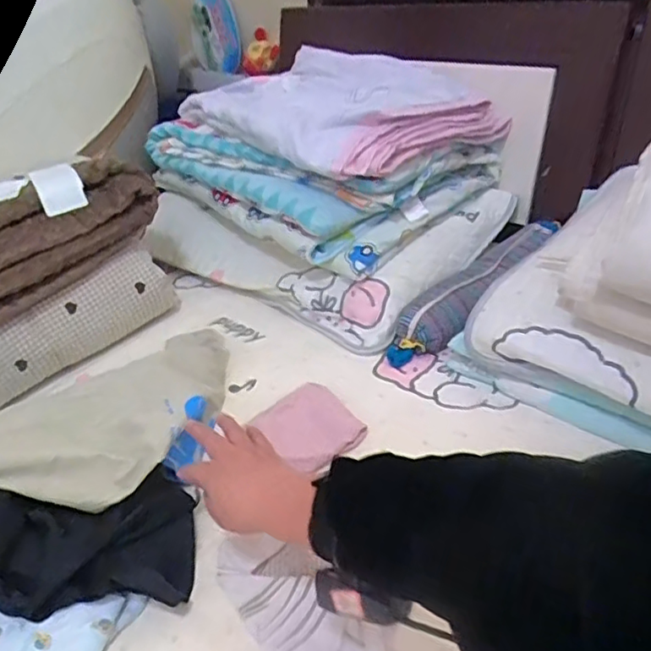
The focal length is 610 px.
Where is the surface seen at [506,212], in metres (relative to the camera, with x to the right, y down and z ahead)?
(0.304, -0.190, 1.021)

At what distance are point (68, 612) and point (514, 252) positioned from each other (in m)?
0.740

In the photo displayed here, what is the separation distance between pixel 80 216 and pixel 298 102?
0.396m

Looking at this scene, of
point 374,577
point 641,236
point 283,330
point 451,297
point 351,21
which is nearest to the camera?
point 374,577

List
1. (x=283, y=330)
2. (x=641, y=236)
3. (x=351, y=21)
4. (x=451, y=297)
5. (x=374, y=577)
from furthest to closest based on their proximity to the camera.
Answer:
(x=351, y=21), (x=283, y=330), (x=451, y=297), (x=641, y=236), (x=374, y=577)

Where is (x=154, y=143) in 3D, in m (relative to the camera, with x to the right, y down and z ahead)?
(-0.320, -0.341, 1.132)

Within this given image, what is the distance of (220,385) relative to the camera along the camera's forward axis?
2.613 feet

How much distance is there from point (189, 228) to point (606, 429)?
0.782 m

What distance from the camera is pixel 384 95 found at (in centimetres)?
94.6

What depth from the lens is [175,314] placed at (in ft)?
3.198

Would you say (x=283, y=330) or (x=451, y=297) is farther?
(x=283, y=330)

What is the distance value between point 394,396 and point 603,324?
26.0 centimetres

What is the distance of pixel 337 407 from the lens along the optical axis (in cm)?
73.7

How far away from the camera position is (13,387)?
84.0cm

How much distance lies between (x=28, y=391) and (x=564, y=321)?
28.29 inches

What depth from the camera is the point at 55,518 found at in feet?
1.985

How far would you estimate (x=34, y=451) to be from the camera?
2.124ft

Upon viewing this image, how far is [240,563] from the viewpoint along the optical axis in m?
0.584

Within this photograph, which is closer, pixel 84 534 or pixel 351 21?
pixel 84 534

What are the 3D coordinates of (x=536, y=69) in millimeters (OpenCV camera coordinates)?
(329, -399, 945)

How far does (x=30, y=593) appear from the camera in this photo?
1.864ft

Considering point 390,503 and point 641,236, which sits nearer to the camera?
point 390,503

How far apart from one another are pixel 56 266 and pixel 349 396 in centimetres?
44.1
